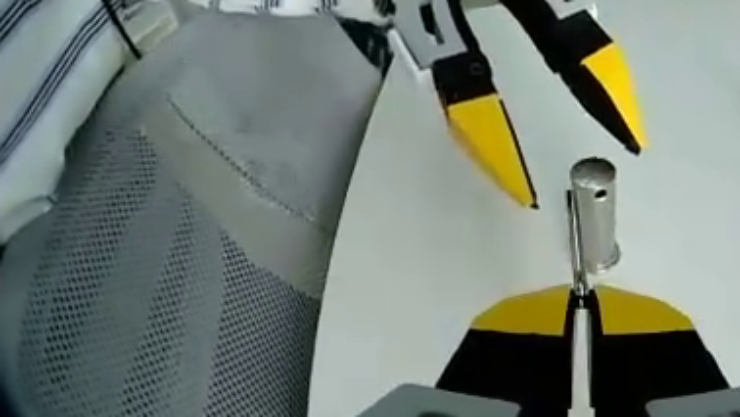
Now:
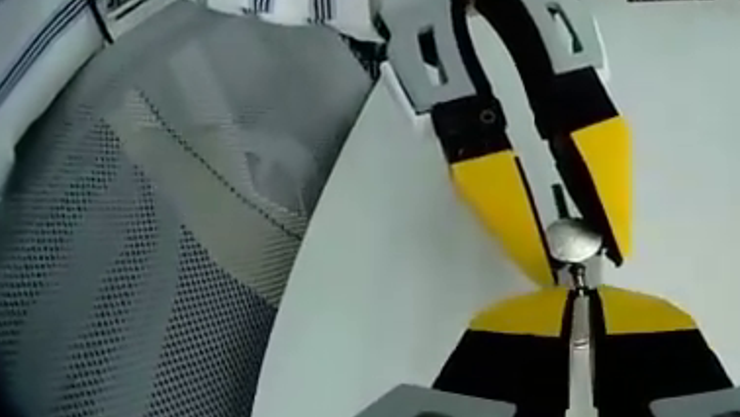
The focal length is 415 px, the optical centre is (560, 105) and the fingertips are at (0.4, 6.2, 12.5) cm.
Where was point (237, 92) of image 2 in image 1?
[265, 100]
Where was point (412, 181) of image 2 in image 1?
[428, 167]
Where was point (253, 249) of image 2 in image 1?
[292, 249]
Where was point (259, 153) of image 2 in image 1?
[288, 156]
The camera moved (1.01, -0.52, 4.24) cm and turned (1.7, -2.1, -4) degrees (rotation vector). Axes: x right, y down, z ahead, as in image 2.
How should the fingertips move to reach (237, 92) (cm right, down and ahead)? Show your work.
In image 1: (265, 100)
Lens distortion: too large to triangulate
Estimated depth ~ 23.0 cm
Right of the camera ~ -23.1 cm
Down from the camera ~ -0.9 cm
From the fingertips = (right, down, depth) - fingertips = (-23.1, -0.9, 23.0) - (0.4, 6.2, 12.5) = (-23.5, -7.1, 10.5) cm
If I closed now, would that point be between the fingertips? no
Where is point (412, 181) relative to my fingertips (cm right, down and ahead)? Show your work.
In image 1: (428, 167)
Lens distortion: too large to triangulate
Estimated depth ~ 25.2 cm
Right of the camera ~ -9.6 cm
Down from the camera ~ 4.9 cm
From the fingertips = (right, down, depth) - fingertips = (-9.6, 4.9, 25.2) - (0.4, 6.2, 12.5) = (-10.0, -1.3, 12.7) cm
If I closed now, would that point be between the fingertips? no
